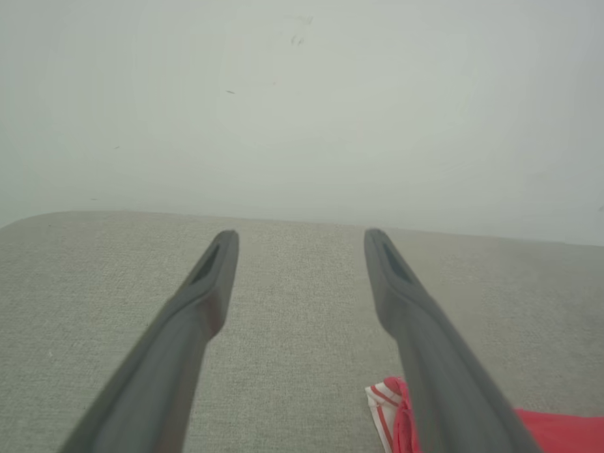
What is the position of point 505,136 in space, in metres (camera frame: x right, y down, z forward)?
(0.403, -0.179, 0.608)

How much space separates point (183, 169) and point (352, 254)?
38.6 centimetres

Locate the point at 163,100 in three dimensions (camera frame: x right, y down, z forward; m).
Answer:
(-0.244, -0.222, 0.561)

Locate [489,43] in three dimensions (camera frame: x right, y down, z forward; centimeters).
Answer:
(32.8, -32.0, 52.8)

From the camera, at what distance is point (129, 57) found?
0.53m

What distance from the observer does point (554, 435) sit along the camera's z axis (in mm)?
216

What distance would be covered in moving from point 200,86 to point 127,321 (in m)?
0.42

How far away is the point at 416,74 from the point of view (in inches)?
21.62

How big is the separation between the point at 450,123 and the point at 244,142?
0.39 metres

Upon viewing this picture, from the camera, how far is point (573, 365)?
289mm

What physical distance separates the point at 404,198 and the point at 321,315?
426 mm

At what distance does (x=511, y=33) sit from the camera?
521 mm

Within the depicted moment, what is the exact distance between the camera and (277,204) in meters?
0.66

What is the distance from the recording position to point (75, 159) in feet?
1.99

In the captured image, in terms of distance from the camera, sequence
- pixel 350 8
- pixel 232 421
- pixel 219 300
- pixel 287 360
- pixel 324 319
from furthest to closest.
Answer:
1. pixel 350 8
2. pixel 324 319
3. pixel 287 360
4. pixel 232 421
5. pixel 219 300

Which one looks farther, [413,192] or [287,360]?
[413,192]

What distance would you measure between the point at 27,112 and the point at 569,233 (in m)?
1.16

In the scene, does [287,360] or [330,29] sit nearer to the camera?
[287,360]

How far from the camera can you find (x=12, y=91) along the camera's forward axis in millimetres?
547

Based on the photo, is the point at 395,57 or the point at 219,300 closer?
the point at 219,300

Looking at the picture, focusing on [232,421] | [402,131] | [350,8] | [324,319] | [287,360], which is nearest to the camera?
[232,421]

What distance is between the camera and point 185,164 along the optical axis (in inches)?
24.31

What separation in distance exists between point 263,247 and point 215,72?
329 millimetres
